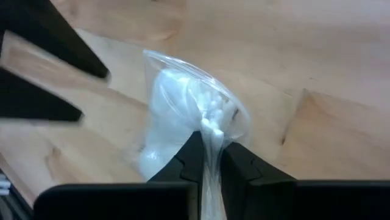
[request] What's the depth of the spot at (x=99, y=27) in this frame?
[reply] About 0.196 metres
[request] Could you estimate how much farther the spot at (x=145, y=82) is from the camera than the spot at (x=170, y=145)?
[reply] About 0.028 metres
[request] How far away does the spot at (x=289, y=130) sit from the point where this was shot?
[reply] About 0.112 metres
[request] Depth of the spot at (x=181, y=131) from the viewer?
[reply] About 0.128 metres
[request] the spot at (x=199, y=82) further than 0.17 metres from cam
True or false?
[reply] False
